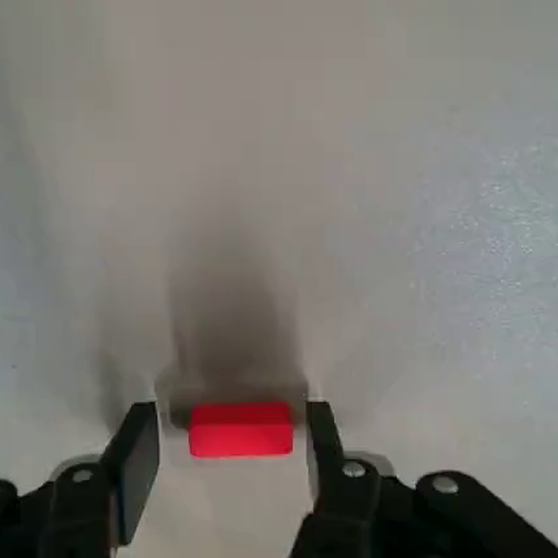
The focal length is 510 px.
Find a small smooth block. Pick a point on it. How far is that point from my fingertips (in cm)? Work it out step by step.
Where the fingertips would meet: at (235, 424), depth ≈ 15.6 cm
Small smooth block: at (225, 431), depth ≈ 15.0 cm
Ahead = object depth − fingertip depth = 15.0 − 15.6 = -0.6 cm
Right of the fingertips ≈ -0.3 cm
Down from the fingertips ≈ 0.0 cm
Total distance = √(ahead² + right² + down²) = √((-0.6)² + (-0.3)² + 0.0²) = 0.7 cm
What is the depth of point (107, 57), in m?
0.138
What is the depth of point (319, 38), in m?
0.139
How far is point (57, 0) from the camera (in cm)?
13.5
